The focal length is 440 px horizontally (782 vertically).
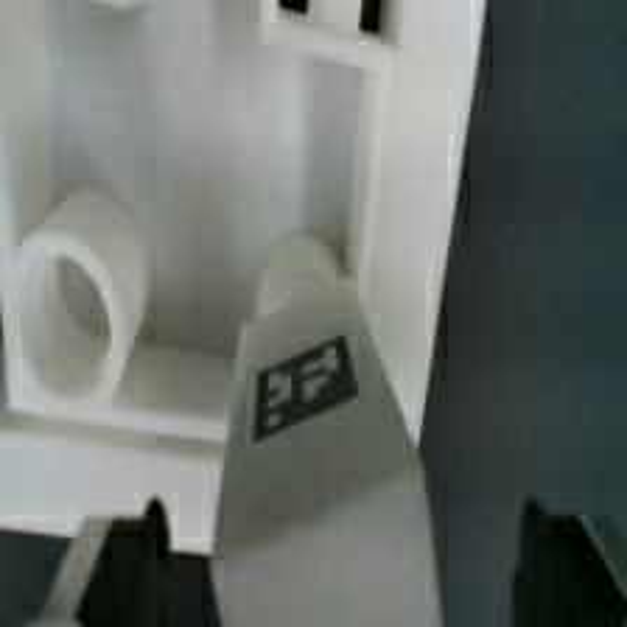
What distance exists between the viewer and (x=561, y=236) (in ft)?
0.534

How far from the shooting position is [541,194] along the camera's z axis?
15.9cm

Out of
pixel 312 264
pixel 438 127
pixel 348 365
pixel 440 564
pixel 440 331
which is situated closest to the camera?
pixel 348 365

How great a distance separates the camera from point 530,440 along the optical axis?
0.181 m

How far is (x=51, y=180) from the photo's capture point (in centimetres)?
14.2

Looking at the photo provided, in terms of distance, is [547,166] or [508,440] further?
[508,440]

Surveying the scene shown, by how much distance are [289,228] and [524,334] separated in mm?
93

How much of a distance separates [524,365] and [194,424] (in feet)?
0.410

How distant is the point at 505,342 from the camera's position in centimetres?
17.1

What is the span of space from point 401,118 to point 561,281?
0.086 metres

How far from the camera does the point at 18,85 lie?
0.122 metres

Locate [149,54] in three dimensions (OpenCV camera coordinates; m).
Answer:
(-0.052, -0.044, 0.138)

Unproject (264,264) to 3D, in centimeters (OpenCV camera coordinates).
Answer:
(-1.9, -0.9, 15.6)

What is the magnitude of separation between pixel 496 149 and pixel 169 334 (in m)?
0.121

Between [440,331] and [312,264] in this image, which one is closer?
[312,264]

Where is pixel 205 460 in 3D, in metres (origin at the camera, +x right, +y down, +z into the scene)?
(-0.035, 0.027, 0.139)

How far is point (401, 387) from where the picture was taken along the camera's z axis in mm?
139

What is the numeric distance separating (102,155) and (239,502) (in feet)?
0.319

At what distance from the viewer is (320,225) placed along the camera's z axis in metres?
0.154

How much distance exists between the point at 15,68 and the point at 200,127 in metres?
0.050

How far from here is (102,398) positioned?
0.133 meters

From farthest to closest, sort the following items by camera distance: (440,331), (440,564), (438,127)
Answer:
1. (440,564)
2. (440,331)
3. (438,127)

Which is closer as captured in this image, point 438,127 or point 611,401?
point 438,127
